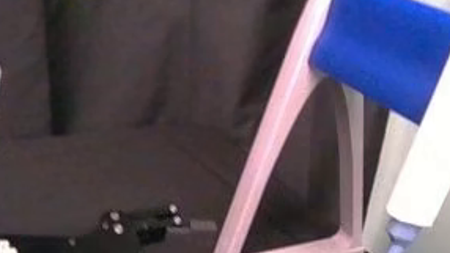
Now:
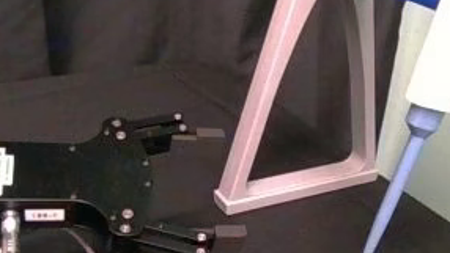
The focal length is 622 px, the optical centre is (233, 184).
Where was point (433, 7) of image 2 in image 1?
[416, 122]
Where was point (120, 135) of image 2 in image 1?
[118, 229]
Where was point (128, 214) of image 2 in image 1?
out of view
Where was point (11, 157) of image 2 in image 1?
[14, 252]
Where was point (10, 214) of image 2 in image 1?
out of view
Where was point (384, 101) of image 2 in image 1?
[375, 166]
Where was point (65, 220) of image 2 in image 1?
out of view
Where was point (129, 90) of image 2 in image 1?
[128, 153]
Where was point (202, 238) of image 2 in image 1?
out of view
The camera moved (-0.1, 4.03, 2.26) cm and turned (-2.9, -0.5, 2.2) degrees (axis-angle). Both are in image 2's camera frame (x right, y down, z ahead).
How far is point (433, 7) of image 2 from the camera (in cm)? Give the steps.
Same point in image 1: (416, 122)
Lens distortion: small
Corrected for the turn = (416, 122) rotated by (2.9, 0.5, -2.2) degrees = (420, 83)
Shift in y = 83 − 7 = 76 px
Pixels from centre = 83 − 184 = -101 px
Depth = (focal length × move down − pixels from centre × move ahead) / shift = (622 × 4.03 − (-101) × 2.26) / 76 = (2506.66 − (-228.26)) / 76 = 2734.92 / 76 = 36.0 cm
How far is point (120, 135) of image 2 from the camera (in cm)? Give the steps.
Same point in image 1: (118, 229)
Lens distortion: small
Corrected for the turn = (118, 229) rotated by (2.9, 0.5, -2.2) degrees = (125, 202)
Shift in y = 202 − 135 = 67 px
Pixels from centre = 202 − 184 = 18 px
Depth = (focal length × move down − pixels from centre × move ahead) / shift = (622 × 4.03 − 18 × 2.26) / 67 = (2506.66 − 40.68) / 67 = 2465.98 / 67 = 36.8 cm
